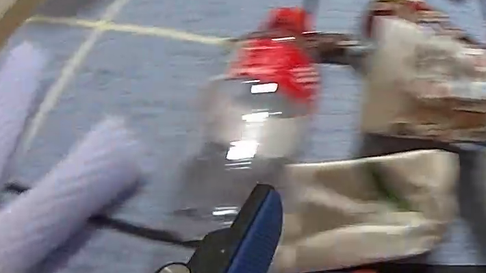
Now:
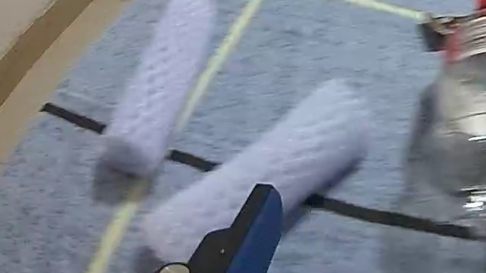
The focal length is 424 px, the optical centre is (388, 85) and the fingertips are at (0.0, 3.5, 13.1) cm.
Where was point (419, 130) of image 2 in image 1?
[199, 154]
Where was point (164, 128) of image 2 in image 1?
out of view
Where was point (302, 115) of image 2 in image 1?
[85, 147]
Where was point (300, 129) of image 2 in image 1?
[81, 159]
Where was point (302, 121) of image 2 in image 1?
[84, 152]
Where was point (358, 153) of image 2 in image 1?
[135, 177]
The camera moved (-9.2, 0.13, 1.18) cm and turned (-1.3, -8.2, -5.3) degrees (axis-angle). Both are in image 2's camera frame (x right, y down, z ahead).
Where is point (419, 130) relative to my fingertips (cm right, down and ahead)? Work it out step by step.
Same point in image 1: (199, 154)
Lens distortion: too large to triangulate
Estimated depth ≈ 21.9 cm
Right of the camera = (x - centre x) * depth / focal length = (419 - 388) * 21.9 / 424 = 1.6 cm
Down from the camera = (y - centre y) * depth / focal length = (130 - 85) * 21.9 / 424 = 2.3 cm
From the fingertips = (right, down, depth) - fingertips = (1.6, 2.3, 21.9) - (0.0, 3.5, 13.1) = (1.6, -1.2, 8.8) cm
Would the fingertips close on that exact spot? no
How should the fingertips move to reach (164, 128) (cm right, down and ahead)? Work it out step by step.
Same point in image 1: out of view, so can't triangulate
Estimated depth ≈ 17.2 cm
Right of the camera ≈ -10.1 cm
Down from the camera ≈ 1.9 cm
From the fingertips = (right, down, depth) - fingertips = (-10.1, 1.9, 17.2) - (0.0, 3.5, 13.1) = (-10.1, -1.6, 4.1) cm
Would the fingertips close on that exact spot? no
